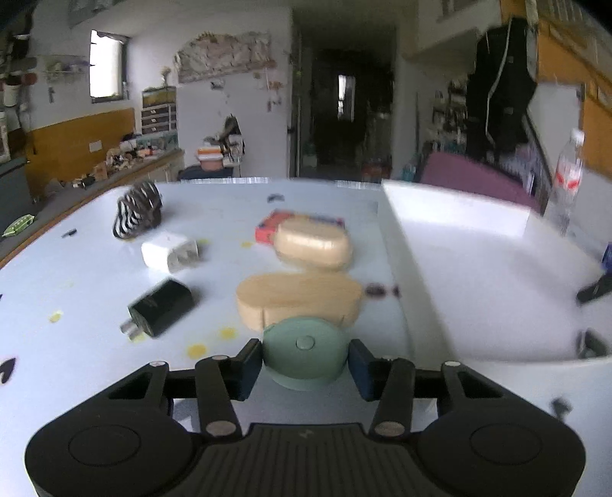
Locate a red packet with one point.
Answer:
[268,230]

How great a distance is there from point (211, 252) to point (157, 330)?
0.395 ft

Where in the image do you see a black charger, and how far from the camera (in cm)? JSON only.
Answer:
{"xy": [160, 307], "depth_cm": 18.3}

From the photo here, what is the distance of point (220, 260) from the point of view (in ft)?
0.887

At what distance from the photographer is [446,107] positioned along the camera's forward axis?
1434 mm

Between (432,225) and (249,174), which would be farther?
(249,174)

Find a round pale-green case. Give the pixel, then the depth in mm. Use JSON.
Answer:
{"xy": [301, 367], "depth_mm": 129}

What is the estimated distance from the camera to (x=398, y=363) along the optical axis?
0.096m

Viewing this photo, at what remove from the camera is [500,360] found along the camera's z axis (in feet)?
0.546

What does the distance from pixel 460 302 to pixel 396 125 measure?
8.526 feet

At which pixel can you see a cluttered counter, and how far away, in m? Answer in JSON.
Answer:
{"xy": [114, 169], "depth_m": 1.680}

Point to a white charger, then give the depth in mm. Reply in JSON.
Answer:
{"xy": [168, 251], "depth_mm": 237}

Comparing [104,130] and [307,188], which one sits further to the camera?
[104,130]

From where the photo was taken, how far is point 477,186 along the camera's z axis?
2.642ft

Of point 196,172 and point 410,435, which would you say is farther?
point 196,172

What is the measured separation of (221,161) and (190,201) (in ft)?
5.368

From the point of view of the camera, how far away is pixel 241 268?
0.259 meters

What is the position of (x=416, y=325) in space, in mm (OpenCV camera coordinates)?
(73, 31, 176)

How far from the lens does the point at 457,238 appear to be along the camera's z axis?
335 mm

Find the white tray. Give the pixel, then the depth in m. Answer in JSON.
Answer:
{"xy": [459, 214], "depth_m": 0.362}

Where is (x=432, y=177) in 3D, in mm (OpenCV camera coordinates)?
(563, -451, 1126)

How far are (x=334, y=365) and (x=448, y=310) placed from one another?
0.135m

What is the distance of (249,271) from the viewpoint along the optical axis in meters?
0.256
